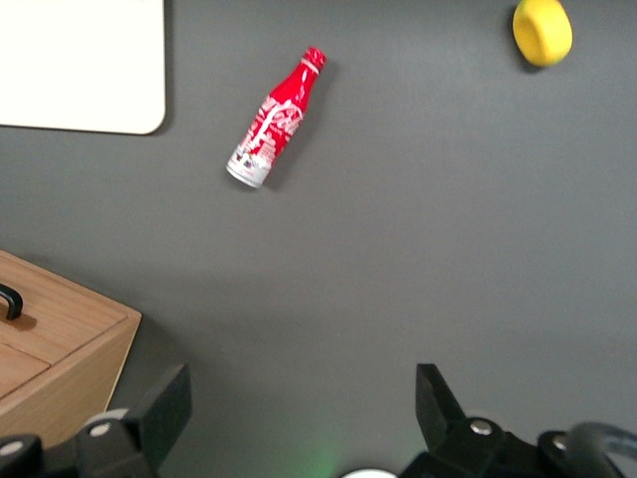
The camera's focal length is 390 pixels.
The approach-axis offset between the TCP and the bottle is 0.34 m.
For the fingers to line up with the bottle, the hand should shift 0.04 m to the left.
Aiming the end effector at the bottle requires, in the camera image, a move up.
